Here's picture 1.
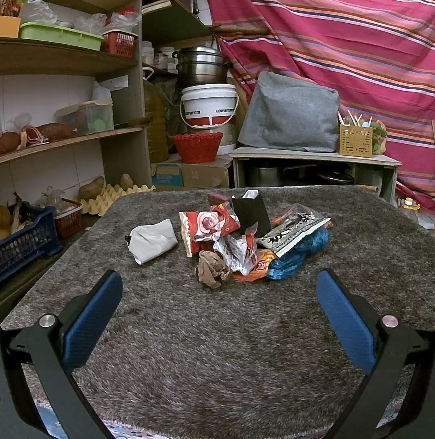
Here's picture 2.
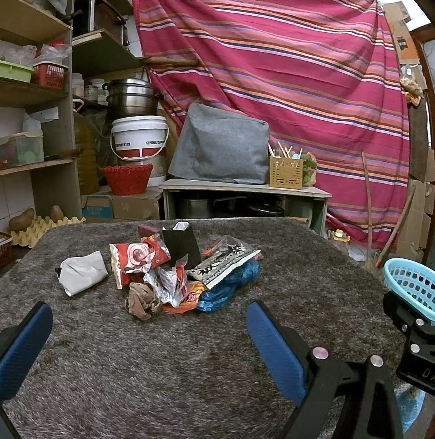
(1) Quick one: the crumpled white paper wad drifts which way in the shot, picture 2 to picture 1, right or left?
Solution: Right.
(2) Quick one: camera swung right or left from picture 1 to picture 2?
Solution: Right.
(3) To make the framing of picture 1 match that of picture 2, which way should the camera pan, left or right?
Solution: Right.
